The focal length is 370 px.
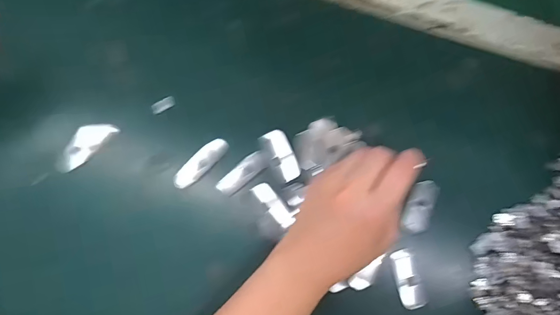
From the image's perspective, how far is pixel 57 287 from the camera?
32.6 cm

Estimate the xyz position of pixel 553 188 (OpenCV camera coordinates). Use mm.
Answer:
(257, 29, 348)

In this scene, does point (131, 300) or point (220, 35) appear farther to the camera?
point (220, 35)

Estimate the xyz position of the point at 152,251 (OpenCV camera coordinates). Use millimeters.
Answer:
(-115, 85, 332)

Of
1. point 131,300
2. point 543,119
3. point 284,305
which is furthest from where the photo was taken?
point 543,119

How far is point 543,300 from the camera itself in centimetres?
32.3

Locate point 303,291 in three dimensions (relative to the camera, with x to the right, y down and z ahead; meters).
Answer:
(0.018, 0.100, 0.275)

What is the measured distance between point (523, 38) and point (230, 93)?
30.2 cm

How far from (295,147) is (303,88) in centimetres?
6.6

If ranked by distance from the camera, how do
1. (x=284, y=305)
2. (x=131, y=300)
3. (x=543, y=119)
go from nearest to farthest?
(x=284, y=305)
(x=131, y=300)
(x=543, y=119)

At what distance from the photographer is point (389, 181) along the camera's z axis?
25.7cm

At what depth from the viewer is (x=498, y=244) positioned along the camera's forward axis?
33.5 centimetres

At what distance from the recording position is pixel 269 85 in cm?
38.1

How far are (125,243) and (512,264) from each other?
1.139 ft

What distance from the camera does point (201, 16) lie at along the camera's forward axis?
375mm

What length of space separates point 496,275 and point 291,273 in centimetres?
19.4

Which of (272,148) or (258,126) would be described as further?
(258,126)

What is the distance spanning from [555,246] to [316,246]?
0.764ft

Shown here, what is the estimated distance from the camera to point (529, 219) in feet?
1.10

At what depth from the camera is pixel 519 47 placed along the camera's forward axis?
37.4cm

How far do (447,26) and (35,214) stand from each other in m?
0.44

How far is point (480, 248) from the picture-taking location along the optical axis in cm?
34.0
